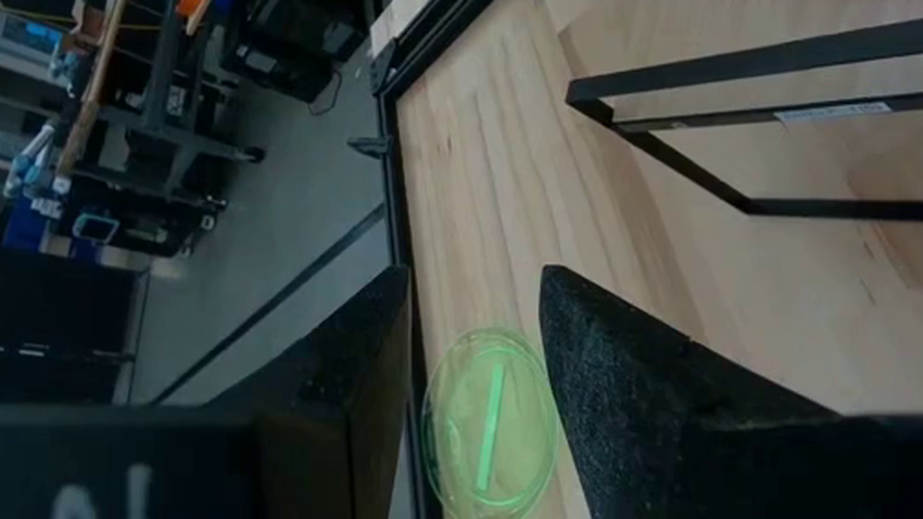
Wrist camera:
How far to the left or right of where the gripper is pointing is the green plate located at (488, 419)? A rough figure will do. right: 3 centimeters
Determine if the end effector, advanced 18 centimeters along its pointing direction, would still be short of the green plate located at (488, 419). yes
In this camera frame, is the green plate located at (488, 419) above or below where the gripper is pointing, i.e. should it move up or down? down
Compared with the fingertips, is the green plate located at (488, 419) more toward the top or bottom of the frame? bottom
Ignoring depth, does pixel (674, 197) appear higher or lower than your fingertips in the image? higher
